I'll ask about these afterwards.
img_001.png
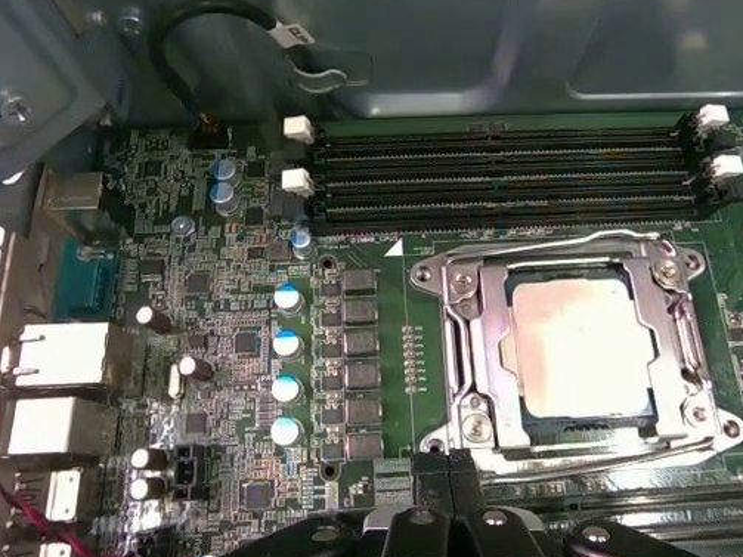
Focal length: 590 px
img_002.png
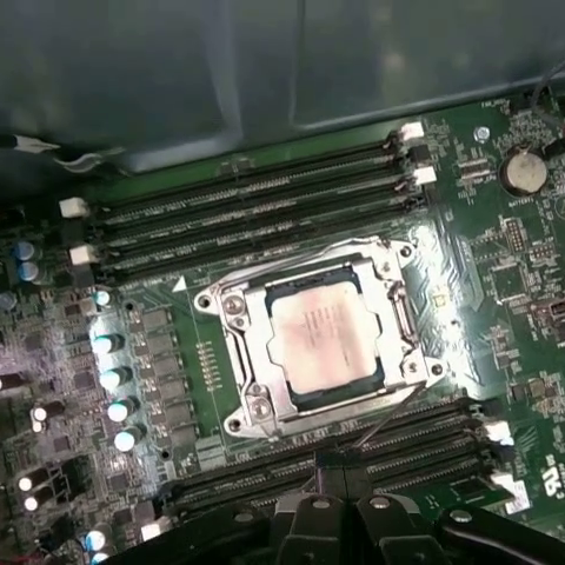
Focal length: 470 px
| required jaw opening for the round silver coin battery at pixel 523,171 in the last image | 2.3 cm |
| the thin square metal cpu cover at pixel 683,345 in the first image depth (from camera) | 18.8 cm |
